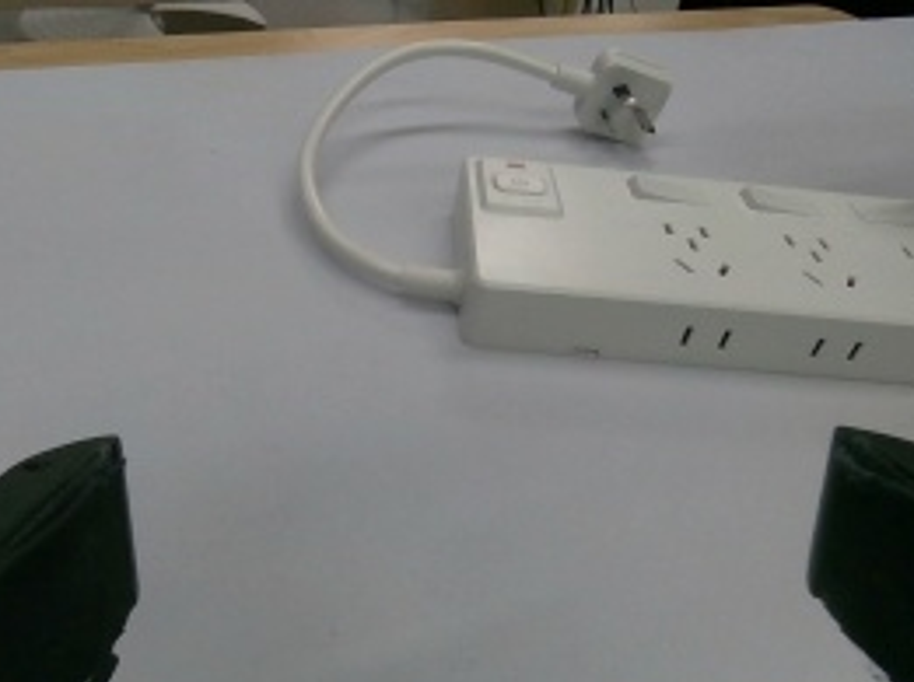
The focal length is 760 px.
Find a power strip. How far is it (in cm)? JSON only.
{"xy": [642, 267], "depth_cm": 24.5}
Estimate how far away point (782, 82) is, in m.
0.45
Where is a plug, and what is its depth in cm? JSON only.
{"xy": [625, 92], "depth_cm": 34.6}
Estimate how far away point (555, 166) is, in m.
0.29
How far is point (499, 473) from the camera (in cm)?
20.8
